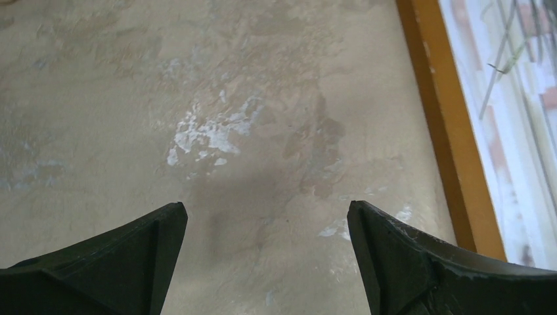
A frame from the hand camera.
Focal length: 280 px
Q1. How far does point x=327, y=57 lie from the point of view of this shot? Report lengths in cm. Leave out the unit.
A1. 20.5

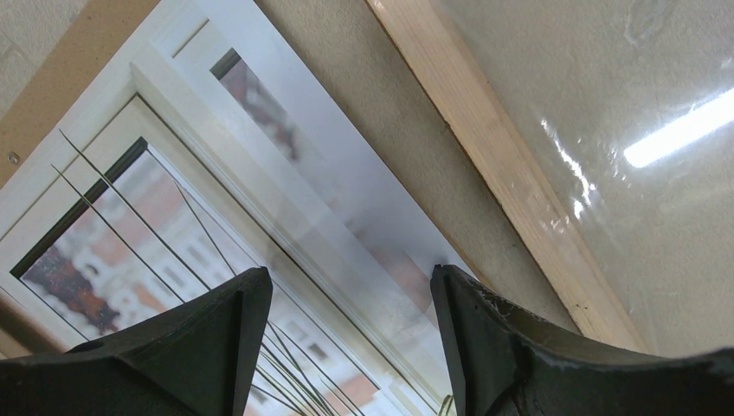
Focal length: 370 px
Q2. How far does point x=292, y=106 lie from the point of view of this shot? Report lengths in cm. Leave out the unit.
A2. 13.7

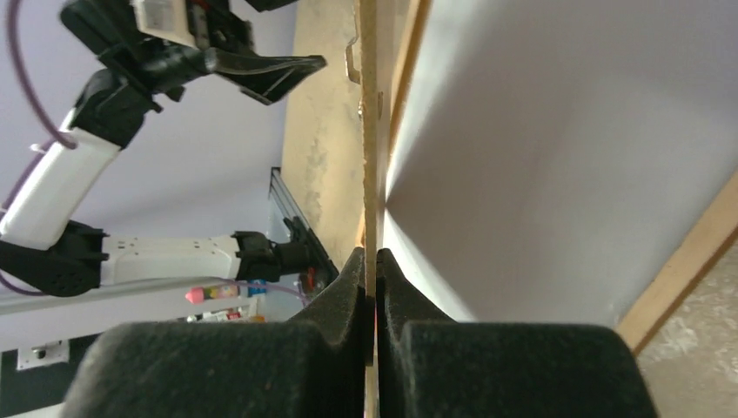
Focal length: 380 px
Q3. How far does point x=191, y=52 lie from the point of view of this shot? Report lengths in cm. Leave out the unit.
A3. 39.3

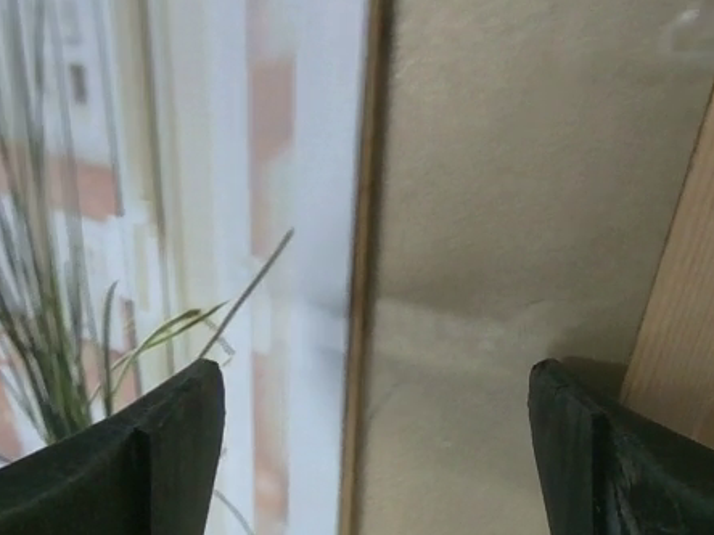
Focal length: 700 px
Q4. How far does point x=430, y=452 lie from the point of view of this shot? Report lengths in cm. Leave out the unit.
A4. 17.3

